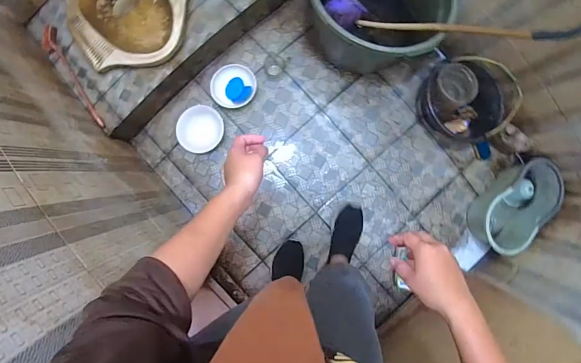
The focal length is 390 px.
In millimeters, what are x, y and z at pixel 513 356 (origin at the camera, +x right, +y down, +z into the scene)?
(492, 370, 682)

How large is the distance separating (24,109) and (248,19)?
0.843 metres

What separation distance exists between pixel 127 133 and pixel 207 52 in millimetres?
404

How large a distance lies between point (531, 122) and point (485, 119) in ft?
0.583

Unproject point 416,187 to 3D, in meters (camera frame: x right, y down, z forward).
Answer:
(0.459, 0.015, 1.361)

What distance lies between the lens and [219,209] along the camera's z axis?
47.8 centimetres

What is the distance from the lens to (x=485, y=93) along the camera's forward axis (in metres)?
1.202

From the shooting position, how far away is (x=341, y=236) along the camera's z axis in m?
1.269

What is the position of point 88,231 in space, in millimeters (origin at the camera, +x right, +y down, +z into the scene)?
(-374, 84, 643)

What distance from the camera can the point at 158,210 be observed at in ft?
3.519

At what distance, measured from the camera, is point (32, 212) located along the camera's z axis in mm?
520

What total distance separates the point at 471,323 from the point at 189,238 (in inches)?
13.55

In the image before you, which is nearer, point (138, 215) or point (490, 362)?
point (490, 362)

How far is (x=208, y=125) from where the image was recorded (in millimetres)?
1294

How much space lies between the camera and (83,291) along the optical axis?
0.499 metres

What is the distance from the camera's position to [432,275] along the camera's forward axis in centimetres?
42.4

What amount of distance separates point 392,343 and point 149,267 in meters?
1.048

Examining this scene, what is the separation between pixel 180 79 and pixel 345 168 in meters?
0.671

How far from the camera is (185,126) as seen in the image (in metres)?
1.275
